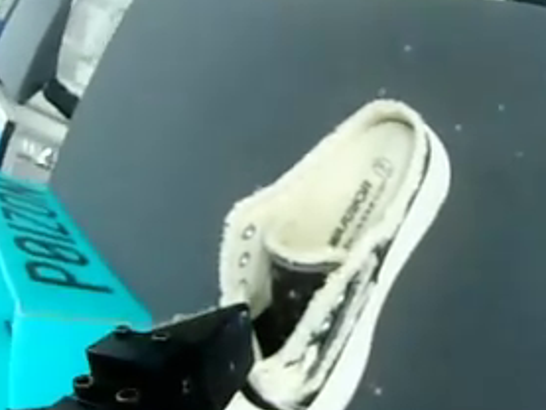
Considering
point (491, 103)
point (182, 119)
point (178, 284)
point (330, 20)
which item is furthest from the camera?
point (182, 119)

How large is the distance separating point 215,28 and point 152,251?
26.3 centimetres

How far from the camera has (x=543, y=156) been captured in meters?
0.230

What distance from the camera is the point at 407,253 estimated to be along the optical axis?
0.887 feet

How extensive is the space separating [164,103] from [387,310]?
0.357 m

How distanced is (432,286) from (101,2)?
111.86 inches

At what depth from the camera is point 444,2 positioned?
29.7 centimetres

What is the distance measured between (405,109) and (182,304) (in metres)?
0.278

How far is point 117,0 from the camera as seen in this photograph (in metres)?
2.383

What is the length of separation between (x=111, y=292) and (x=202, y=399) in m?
0.385

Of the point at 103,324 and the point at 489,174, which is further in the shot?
the point at 103,324

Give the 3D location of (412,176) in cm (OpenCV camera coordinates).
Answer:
(8.0, -1.6, 22.9)

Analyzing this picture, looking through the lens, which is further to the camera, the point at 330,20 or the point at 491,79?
the point at 330,20

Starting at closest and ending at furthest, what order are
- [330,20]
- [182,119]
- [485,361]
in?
1. [485,361]
2. [330,20]
3. [182,119]

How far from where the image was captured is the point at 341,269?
19.4 centimetres

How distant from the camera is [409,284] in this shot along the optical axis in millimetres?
270

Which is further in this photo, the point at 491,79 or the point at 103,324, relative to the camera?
the point at 103,324

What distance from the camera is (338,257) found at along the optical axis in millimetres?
218

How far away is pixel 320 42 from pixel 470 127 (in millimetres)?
169

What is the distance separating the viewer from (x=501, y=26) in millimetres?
263

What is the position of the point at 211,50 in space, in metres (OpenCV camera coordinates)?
(-0.078, -0.174, 0.460)

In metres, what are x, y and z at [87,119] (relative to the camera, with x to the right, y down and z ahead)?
(-0.309, -0.126, 0.621)

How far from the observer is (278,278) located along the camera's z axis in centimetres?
24.2
